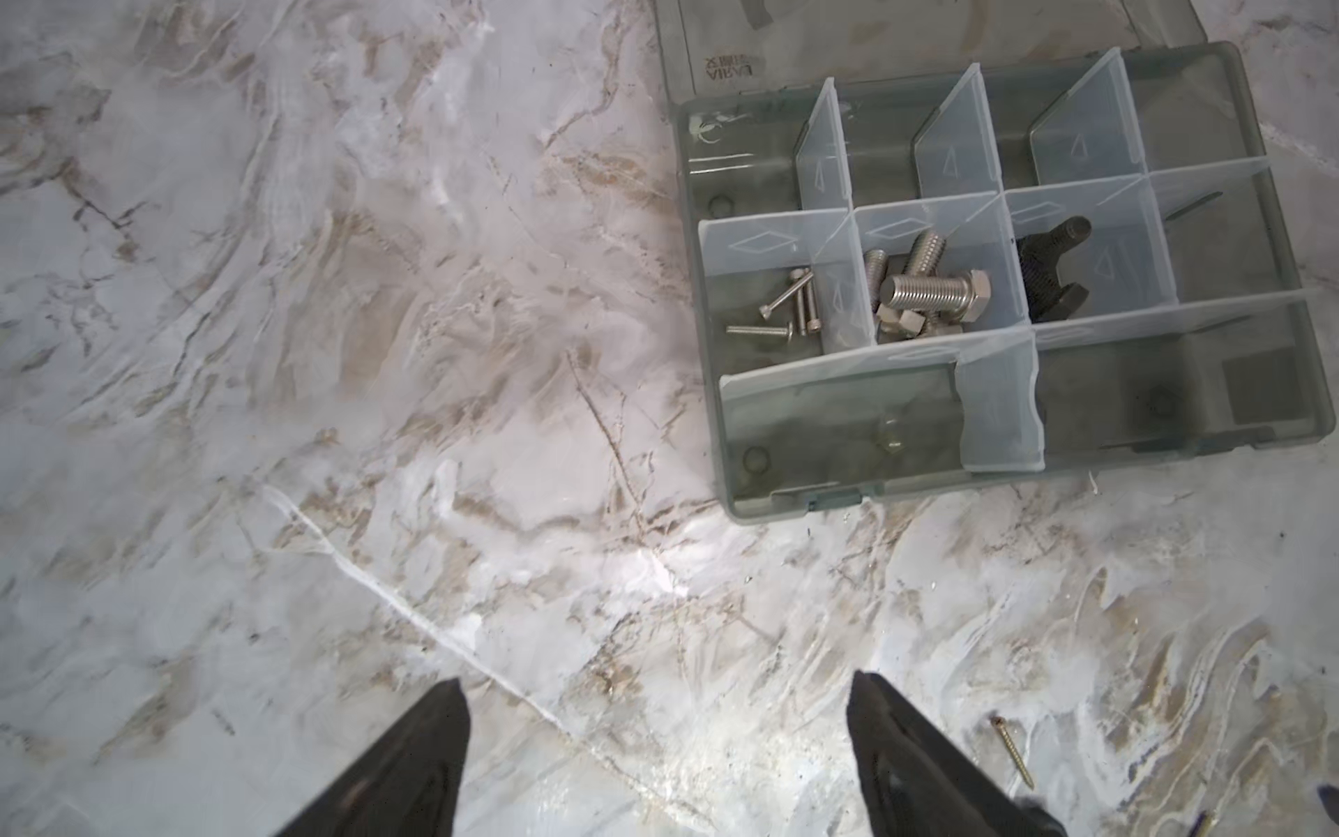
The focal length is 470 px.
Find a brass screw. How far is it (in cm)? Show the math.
Location: (997, 722)
Endpoints: (995, 716), (1035, 788)
Span in the image = sqrt((1035 - 995)^2 + (788 - 716)^2) = 82 px
Physical span ≈ 4.2 cm
Depth = focal length * physical span / span in the image = 470 * 4.2 / 82 = 24.1 cm
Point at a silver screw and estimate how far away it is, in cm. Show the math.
Location: (802, 280)
Endpoints: (760, 313), (809, 268)
Span in the image = sqrt((809 - 760)^2 + (313 - 268)^2) = 67 px
Physical span ≈ 3.6 cm
Depth = focal length * physical span / span in the image = 470 * 3.6 / 67 = 25.3 cm
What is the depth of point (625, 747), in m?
0.251
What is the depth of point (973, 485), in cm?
22.6
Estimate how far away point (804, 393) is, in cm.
27.0
